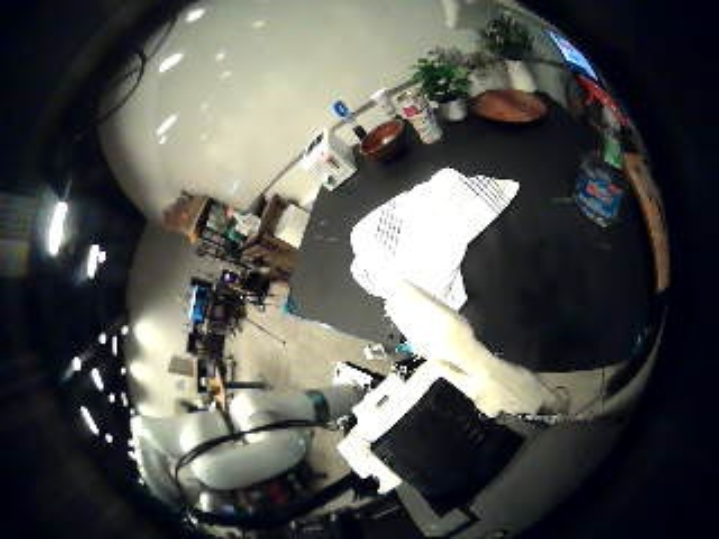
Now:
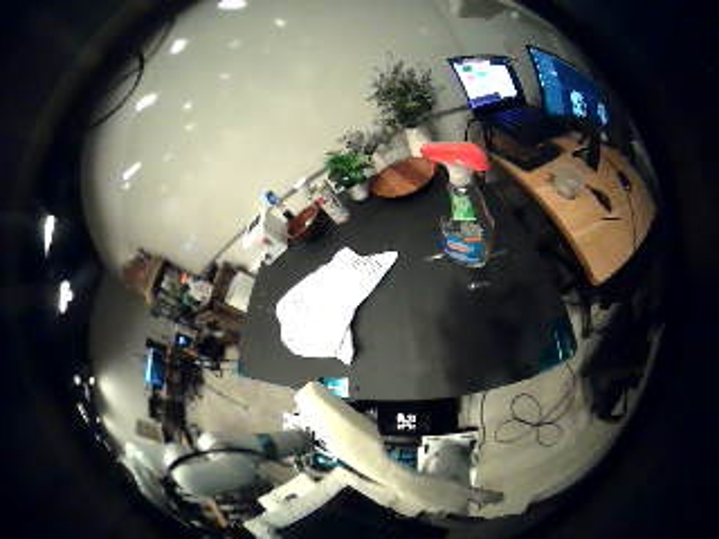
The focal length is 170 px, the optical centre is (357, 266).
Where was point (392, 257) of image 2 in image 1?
[512, 187]
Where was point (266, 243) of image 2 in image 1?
[331, 163]
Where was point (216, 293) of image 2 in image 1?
[264, 227]
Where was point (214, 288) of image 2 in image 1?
[262, 222]
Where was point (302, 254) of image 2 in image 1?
[379, 177]
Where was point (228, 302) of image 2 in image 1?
[277, 236]
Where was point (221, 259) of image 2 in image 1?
[270, 192]
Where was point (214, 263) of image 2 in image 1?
[262, 197]
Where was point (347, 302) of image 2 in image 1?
[457, 232]
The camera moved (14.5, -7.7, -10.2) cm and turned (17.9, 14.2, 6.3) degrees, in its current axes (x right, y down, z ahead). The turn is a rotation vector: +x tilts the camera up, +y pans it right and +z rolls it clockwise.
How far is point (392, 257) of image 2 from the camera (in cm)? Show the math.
Same point in image 1: (512, 187)
Lens distortion: too large to triangulate
Estimated depth ~ 47.1 cm
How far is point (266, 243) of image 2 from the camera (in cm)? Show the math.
Same point in image 1: (331, 163)
Lens distortion: too large to triangulate
Estimated depth ~ 76.0 cm
